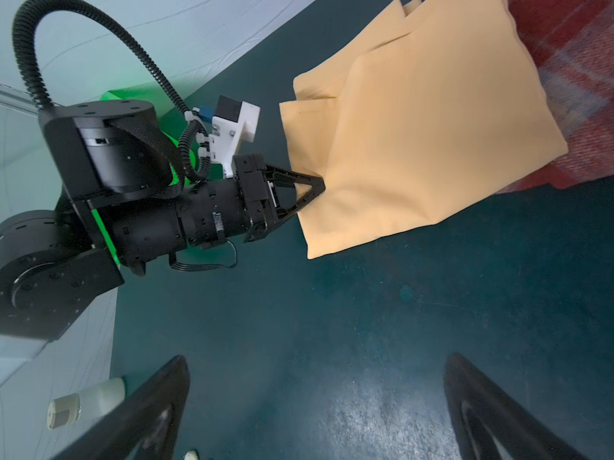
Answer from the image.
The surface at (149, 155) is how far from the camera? 18.9 centimeters.
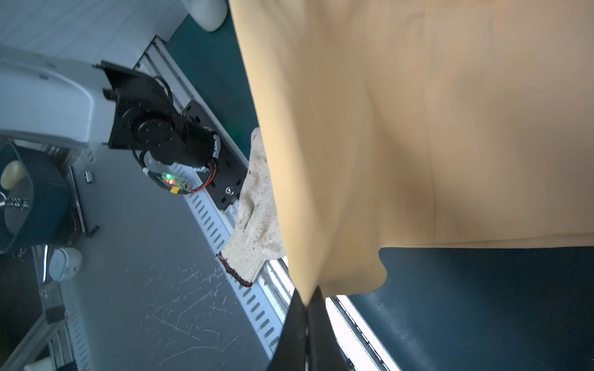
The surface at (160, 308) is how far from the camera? 34.2 centimeters.
